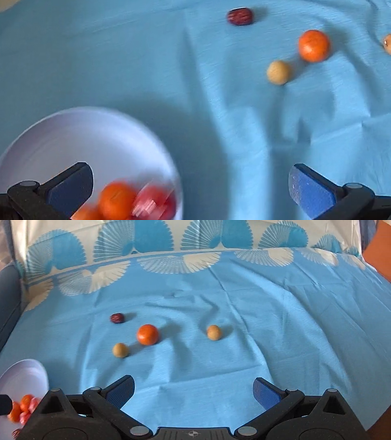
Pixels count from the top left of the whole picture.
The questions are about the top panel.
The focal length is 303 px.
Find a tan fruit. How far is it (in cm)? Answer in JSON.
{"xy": [278, 72], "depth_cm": 30.3}
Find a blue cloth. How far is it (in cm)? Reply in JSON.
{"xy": [121, 66], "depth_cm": 34.5}
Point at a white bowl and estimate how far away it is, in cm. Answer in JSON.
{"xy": [39, 143], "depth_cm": 27.8}
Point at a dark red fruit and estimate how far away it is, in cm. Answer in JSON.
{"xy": [241, 17], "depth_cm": 35.3}
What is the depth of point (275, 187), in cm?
24.9
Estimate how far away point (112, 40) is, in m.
0.366
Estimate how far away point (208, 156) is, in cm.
27.8
